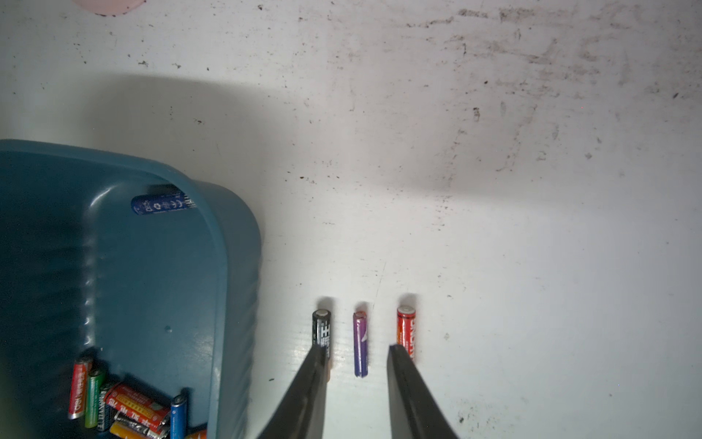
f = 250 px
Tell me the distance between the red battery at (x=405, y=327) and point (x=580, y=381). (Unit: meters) 0.137 m.
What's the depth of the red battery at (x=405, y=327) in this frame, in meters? 0.173 m.
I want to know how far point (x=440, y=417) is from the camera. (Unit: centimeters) 6.1 cm.
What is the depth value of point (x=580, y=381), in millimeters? 181 mm.
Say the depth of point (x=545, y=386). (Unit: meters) 0.183 m.
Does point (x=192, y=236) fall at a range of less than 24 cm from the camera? Yes.
